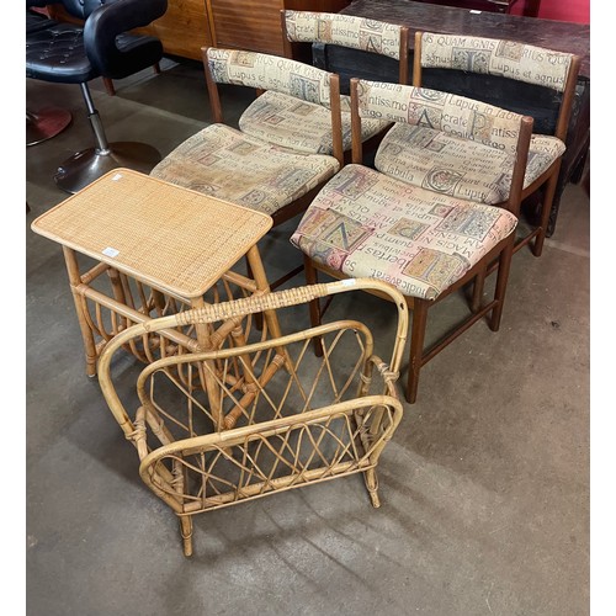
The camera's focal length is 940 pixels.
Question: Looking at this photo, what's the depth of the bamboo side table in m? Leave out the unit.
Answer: 1.83

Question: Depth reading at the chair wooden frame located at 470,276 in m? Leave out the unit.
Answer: 1.98

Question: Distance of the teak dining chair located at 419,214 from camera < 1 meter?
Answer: No.

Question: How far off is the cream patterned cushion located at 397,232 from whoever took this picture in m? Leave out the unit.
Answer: 1.95

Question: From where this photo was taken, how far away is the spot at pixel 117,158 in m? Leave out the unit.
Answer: 2.97

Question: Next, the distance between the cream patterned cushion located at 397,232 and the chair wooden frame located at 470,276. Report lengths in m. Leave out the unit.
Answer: 0.18

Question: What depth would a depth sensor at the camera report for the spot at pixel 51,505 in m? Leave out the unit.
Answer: 1.98

